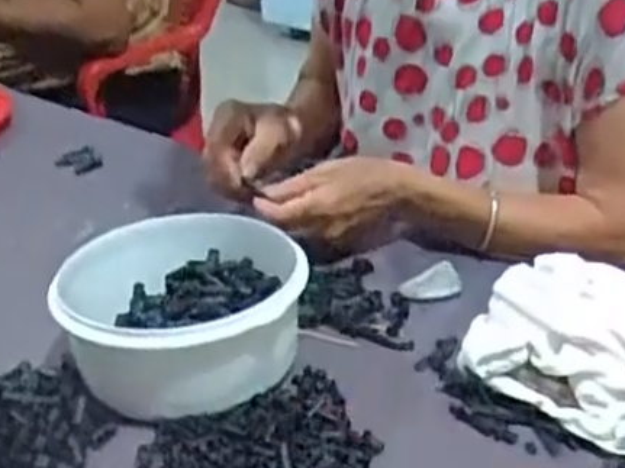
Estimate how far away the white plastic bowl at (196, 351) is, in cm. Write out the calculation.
Opposite edges: (48, 288), (304, 288)
Physical span ≈ 17.2 cm
Span in pixels = 304 - 48 = 256 px
Focal length ≈ 970 px
Depth = focal length × physical span / span in pixels = 970 × 17.2 / 256 = 65.2 cm
